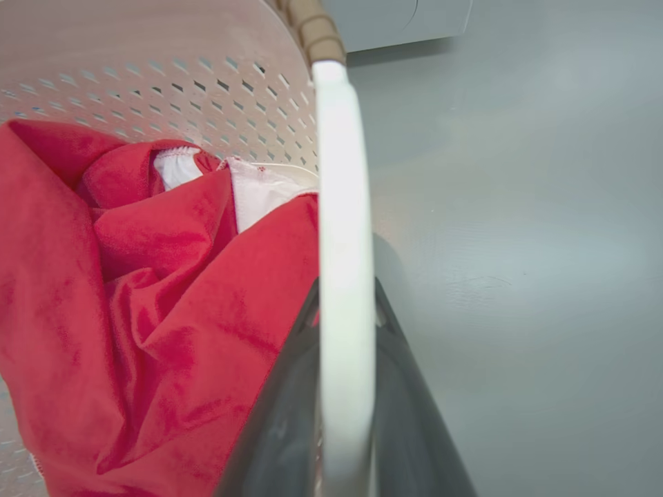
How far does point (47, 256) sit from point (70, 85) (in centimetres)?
9.2

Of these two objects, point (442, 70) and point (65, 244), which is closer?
point (65, 244)

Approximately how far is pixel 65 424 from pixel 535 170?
1.052ft

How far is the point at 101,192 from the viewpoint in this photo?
0.648ft

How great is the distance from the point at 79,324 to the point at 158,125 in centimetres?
11.6

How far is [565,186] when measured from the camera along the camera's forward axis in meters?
0.243

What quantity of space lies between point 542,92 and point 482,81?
0.157 feet

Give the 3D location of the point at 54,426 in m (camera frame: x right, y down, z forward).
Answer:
(-0.119, 0.077, 0.146)

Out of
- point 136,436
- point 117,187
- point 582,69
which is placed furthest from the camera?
point 582,69

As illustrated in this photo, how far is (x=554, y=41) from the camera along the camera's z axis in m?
0.269

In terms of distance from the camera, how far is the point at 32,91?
18.7 centimetres

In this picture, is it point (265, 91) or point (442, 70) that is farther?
point (442, 70)

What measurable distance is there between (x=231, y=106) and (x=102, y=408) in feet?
0.510

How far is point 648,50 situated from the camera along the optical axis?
0.811ft

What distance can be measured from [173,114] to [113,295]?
0.338ft

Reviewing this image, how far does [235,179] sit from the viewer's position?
20.7 centimetres

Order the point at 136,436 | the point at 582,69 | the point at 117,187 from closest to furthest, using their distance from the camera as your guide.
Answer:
the point at 136,436, the point at 117,187, the point at 582,69

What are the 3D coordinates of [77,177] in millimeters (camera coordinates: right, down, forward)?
(-139, -39, 198)

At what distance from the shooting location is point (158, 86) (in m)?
0.187

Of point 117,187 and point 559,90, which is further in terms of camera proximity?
point 559,90

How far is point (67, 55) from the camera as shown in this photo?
0.172 metres

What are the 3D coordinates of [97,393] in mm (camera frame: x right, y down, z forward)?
(-100, 62, 146)

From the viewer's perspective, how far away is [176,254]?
171 millimetres
